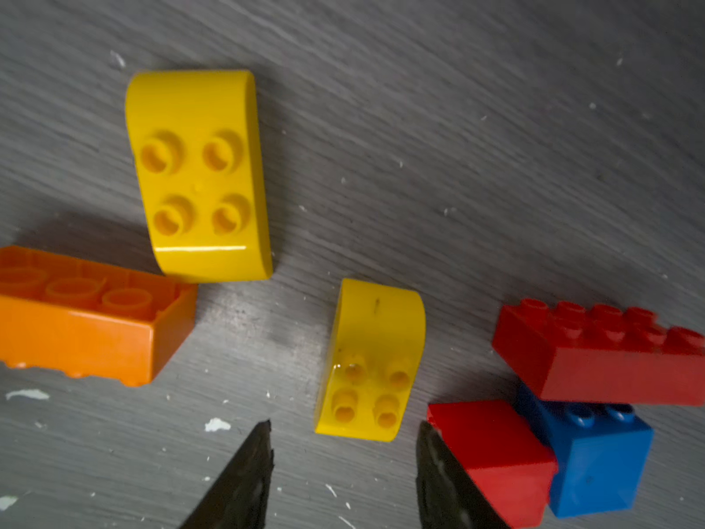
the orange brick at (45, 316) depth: 8.0 cm
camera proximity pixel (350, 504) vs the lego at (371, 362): the lego at (371, 362)
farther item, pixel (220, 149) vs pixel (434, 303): pixel (434, 303)
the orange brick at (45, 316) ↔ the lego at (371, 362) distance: 9.7 cm
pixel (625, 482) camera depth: 11.7 cm
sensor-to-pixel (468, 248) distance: 11.6 cm
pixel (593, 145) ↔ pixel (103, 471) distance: 23.6 cm
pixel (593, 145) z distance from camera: 10.9 cm
